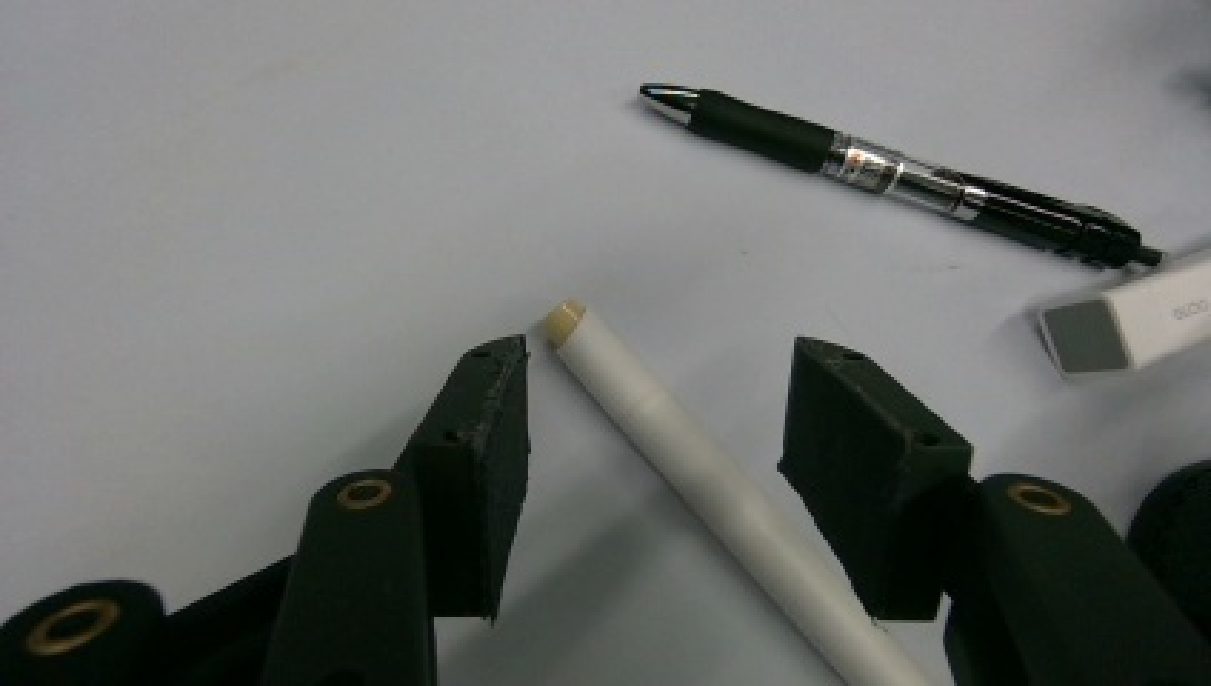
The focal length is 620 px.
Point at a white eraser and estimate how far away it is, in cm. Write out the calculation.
Location: (1135, 318)
Opposite edges: (1123, 285), (1150, 361)
Size in the image = √((1150 - 1123)² + (361 - 285)²) = 81 px
Physical size ≈ 1.8 cm
Distance from the camera = focal length · physical size / size in the image = 620 · 1.8 / 81 = 13.8 cm
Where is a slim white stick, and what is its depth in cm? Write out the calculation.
Location: (686, 461)
Opposite edges: (709, 524), (752, 486)
Size in the image = √((752 - 709)² + (524 - 486)²) = 57 px
Physical size ≈ 1.2 cm
Distance from the camera = focal length · physical size / size in the image = 620 · 1.2 / 57 = 13.1 cm
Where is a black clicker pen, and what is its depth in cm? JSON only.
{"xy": [892, 172], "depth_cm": 16.7}
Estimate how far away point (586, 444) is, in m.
0.14
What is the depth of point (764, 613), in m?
0.13
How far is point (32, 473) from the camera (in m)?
0.13
